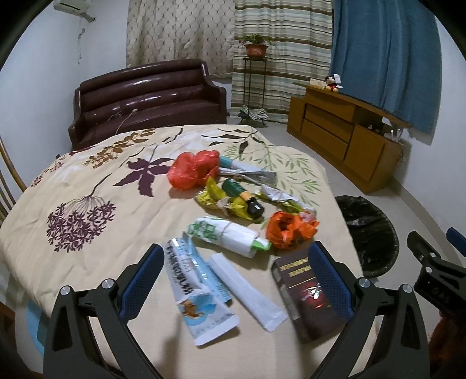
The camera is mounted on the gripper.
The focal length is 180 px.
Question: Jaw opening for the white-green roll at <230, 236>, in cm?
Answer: approx. 2.9 centimeters

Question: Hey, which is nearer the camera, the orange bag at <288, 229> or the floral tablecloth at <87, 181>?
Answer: the orange bag

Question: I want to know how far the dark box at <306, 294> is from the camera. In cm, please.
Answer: approx. 12.8 centimeters

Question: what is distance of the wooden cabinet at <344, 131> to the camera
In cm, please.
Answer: approx. 127.8 centimeters

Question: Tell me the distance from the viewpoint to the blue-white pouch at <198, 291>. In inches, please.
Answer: approx. 5.2 inches

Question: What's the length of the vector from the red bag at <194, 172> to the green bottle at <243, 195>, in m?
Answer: approx. 0.078 meters

